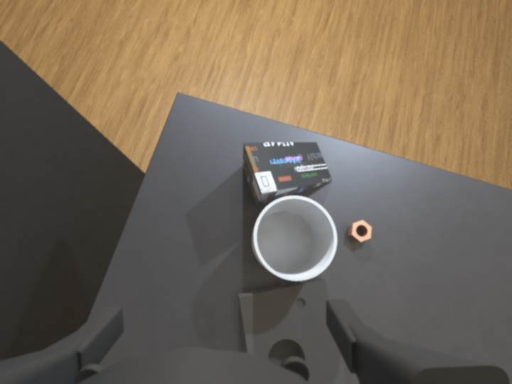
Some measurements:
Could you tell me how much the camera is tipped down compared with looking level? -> about 76°
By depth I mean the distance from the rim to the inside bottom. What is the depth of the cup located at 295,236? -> about 78 mm
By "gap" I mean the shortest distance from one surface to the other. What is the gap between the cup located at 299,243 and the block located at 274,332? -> about 11 mm
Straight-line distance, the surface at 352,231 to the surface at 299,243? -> about 73 mm
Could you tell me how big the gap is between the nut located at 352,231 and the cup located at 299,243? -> about 46 mm
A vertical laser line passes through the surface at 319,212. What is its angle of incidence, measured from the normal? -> about 88°
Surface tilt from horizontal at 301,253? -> about 0°
